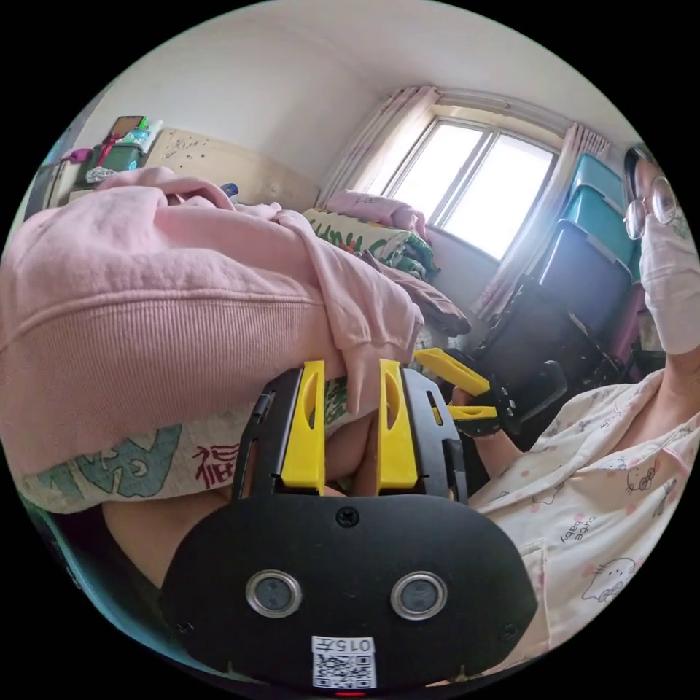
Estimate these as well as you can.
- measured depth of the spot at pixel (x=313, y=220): 1396 millimeters
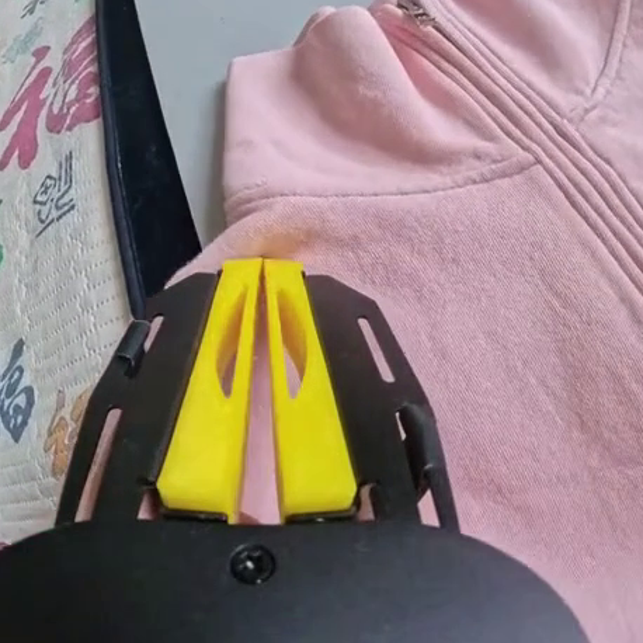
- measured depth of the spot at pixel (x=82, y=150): 291 millimeters
